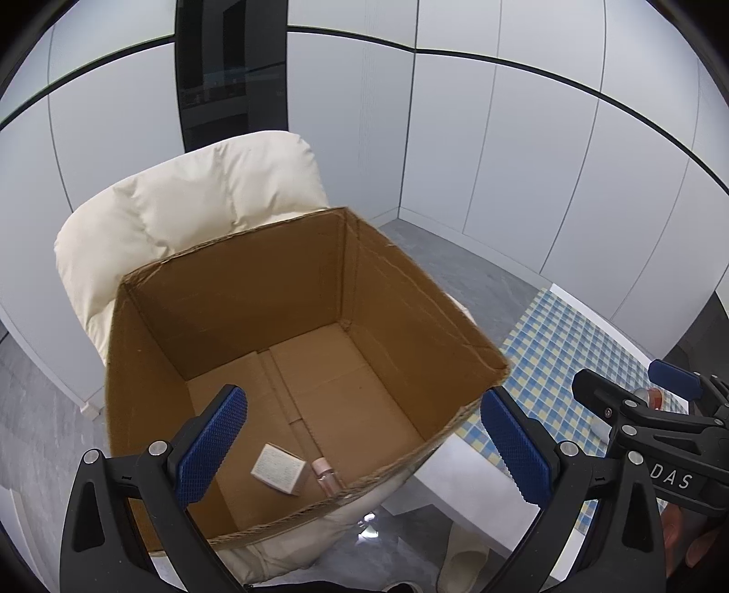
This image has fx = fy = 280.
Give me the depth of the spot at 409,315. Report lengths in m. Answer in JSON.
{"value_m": 0.303}

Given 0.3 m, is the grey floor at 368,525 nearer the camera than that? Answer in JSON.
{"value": false}

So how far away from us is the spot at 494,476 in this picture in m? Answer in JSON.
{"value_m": 0.267}

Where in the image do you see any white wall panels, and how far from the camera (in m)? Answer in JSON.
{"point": [523, 137], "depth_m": 0.884}

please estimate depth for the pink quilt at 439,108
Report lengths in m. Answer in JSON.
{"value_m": null}

